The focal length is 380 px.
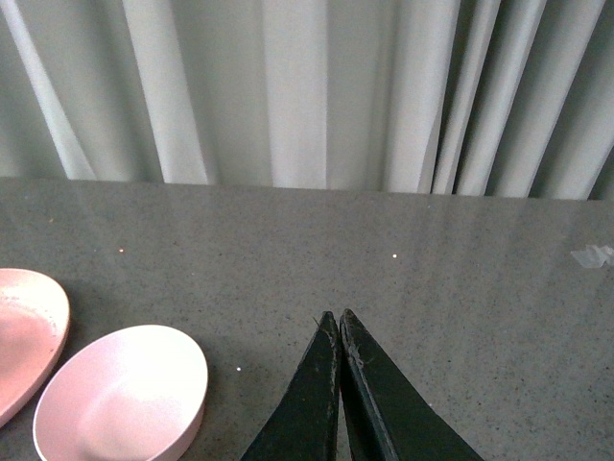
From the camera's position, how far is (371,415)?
6.8 centimetres

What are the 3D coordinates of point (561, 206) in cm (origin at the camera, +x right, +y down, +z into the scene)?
(39.3, -4.5, 58.5)

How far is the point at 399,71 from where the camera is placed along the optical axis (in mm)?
509

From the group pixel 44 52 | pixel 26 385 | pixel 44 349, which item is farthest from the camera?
pixel 44 52

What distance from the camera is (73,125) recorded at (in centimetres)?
58.7

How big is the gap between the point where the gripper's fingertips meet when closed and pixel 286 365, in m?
0.27

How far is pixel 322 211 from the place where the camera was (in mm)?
571

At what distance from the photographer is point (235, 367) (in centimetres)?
34.4

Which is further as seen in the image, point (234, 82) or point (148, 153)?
point (148, 153)

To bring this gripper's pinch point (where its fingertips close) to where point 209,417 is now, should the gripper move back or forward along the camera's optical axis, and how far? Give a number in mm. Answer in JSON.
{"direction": "forward", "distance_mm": 205}

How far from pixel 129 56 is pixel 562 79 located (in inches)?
23.10

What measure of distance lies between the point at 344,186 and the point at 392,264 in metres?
0.20

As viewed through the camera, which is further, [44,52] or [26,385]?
[44,52]

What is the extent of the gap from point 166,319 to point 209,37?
38.1cm

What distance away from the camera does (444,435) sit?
0.06 metres

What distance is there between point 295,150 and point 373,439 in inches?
21.65

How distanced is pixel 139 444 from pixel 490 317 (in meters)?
0.34

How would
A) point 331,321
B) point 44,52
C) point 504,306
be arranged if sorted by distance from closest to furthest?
1. point 331,321
2. point 504,306
3. point 44,52

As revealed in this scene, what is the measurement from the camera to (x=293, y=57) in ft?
1.66

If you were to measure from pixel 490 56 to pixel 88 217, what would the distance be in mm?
592

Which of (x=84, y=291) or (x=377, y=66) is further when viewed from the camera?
(x=377, y=66)

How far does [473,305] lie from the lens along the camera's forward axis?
409mm

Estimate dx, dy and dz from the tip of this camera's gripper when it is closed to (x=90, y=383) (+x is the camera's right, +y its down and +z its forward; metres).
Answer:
(-0.185, 0.099, 0.210)

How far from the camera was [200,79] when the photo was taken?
0.55 meters

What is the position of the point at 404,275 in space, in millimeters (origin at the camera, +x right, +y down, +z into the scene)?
(114, 47, 450)

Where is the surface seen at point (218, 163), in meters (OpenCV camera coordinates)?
(-0.149, -0.120, 0.640)

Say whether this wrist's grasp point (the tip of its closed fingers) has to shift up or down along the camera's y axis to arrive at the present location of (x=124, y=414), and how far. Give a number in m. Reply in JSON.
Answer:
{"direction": "down", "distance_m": 0.122}
